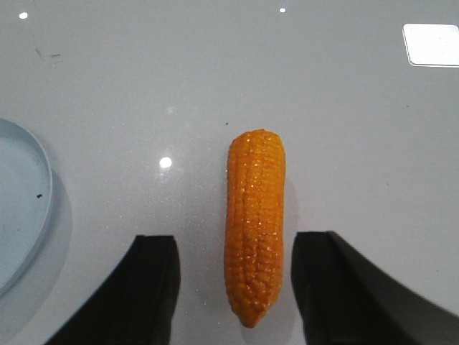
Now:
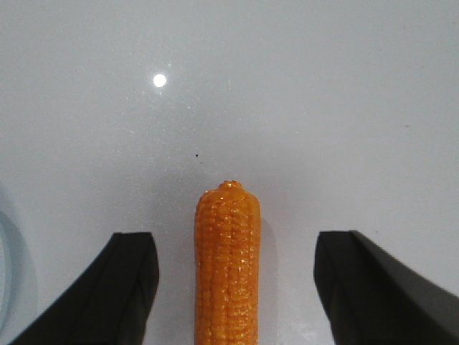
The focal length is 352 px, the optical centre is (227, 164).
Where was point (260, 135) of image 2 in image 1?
[281, 110]
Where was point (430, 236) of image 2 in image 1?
[435, 189]
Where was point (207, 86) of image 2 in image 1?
[236, 74]
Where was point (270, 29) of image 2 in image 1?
[288, 38]
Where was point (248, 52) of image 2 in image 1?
[270, 53]
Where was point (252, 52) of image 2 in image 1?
[273, 53]
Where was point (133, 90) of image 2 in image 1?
[174, 75]
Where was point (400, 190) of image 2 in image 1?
[404, 154]
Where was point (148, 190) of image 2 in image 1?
[182, 147]
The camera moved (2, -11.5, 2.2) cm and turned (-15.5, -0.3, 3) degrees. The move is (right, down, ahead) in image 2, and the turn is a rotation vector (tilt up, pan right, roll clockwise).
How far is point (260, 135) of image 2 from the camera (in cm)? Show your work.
In image 1: (281, 110)
Lens distortion: small
With the camera's turn undone = (281, 110) rotated by (15.5, 0.3, -3) degrees = (282, 2)
Shift in y = 2 - 135 = -133 px
Pixels from centre = 2 - 164 = -162 px
Depth = (focal length * move down - pixels from centre * move ahead) / shift = (352 * (-11.5) - (-162) * 2.2) / (-133) = (-4048 - (-356.4)) / (-133) = -3691.6 / (-133) = 27.8 cm
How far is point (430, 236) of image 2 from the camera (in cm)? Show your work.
In image 1: (435, 189)
Lens distortion: small
With the camera's turn undone = (435, 189) rotated by (15.5, 0.3, -3) degrees = (441, 81)
Shift in y = 81 - 236 = -155 px
Pixels from centre = 81 - 164 = -83 px
Depth = (focal length * move down - pixels from centre * move ahead) / shift = (352 * (-11.5) - (-83) * 2.2) / (-155) = (-4048 - (-182.6)) / (-155) = -3865.4 / (-155) = 24.9 cm
